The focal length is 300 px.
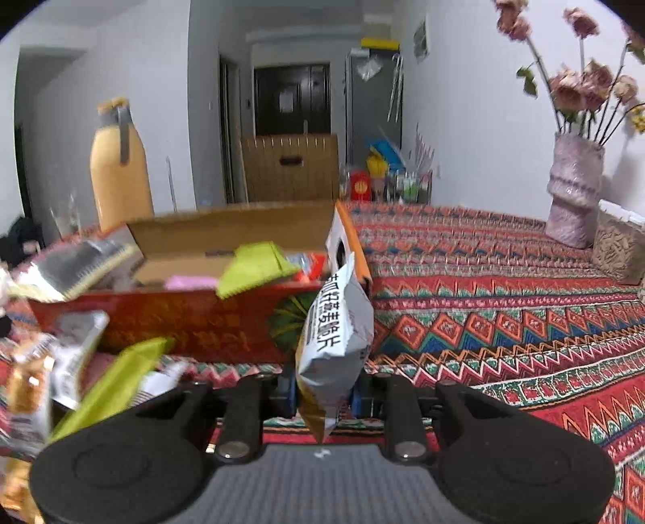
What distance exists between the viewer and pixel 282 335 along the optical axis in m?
0.207

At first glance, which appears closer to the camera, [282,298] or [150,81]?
[282,298]

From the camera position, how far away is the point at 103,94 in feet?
6.427

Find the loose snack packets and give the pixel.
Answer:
[36, 387]

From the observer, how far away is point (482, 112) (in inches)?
40.48

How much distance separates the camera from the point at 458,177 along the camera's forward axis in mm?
1418

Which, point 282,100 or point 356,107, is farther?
point 282,100

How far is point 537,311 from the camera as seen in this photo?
27.6 cm

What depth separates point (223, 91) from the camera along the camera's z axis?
295.0cm

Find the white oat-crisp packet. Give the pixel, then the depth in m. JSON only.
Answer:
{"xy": [335, 335], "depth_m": 0.092}

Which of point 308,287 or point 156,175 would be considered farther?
point 156,175

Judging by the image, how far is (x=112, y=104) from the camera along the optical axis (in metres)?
0.421

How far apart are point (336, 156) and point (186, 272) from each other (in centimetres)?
95.1

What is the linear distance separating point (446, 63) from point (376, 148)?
3.996ft

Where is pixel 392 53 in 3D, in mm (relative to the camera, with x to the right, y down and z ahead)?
(694, -2389, 2267)

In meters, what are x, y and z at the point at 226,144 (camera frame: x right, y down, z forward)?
(-1.206, -1.809, 3.274)

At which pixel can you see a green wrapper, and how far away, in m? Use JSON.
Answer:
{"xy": [113, 387], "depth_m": 0.147}

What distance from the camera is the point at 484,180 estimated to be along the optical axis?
1126mm

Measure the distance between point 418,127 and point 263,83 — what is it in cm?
317.7

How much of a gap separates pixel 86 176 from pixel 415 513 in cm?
381.3
